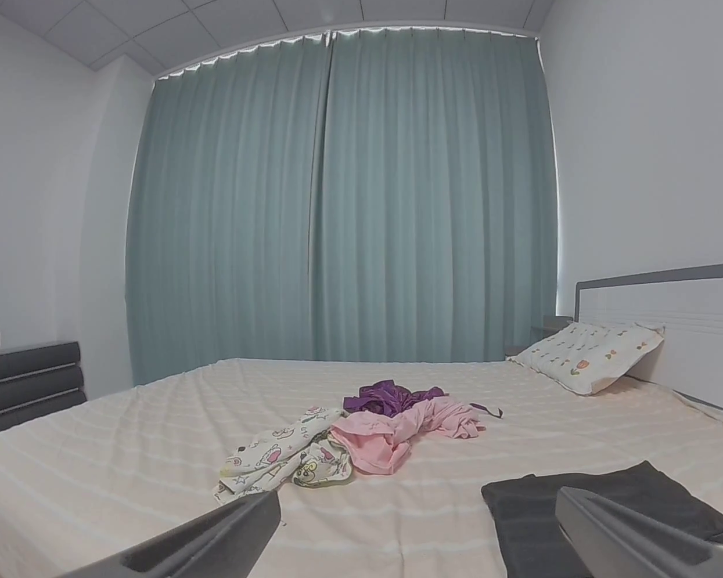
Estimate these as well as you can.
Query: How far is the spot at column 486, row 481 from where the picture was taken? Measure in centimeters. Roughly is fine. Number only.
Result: 41
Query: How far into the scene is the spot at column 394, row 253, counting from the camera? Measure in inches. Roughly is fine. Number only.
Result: 76
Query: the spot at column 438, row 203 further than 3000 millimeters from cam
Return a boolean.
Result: False
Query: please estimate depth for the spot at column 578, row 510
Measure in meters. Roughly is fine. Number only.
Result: 0.06
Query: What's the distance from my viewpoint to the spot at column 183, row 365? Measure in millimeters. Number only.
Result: 2117
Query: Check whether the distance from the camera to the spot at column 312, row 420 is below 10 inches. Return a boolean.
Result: False
